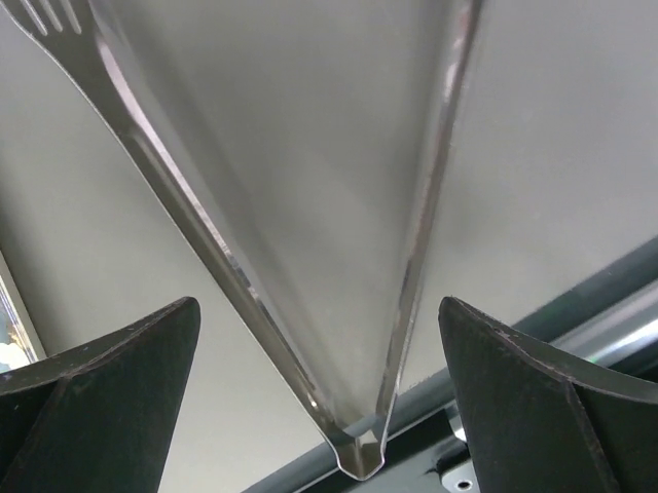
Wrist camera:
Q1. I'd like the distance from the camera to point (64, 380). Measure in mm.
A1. approximately 74 millimeters

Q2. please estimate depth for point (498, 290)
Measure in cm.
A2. approximately 17.6 centimeters

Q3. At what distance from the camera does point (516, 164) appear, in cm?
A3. approximately 15.1 centimeters

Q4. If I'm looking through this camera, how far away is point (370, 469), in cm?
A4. approximately 22.9 centimeters

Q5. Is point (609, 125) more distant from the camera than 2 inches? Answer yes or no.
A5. yes

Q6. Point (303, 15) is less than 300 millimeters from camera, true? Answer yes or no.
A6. yes

